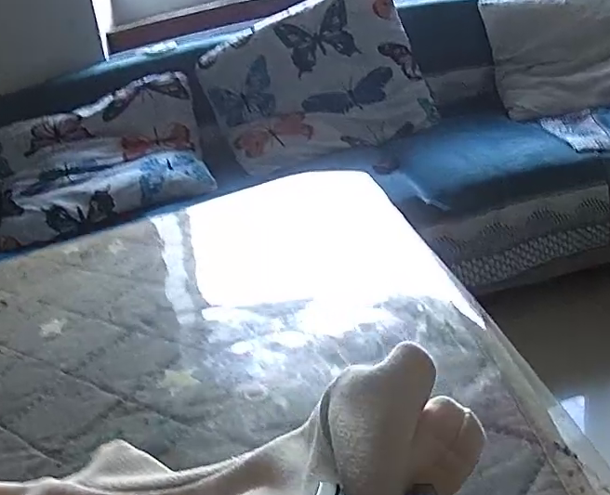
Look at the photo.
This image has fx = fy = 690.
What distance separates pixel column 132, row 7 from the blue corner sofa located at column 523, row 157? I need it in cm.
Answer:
177 cm
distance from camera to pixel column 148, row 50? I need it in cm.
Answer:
208 cm
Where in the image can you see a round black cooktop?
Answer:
not found
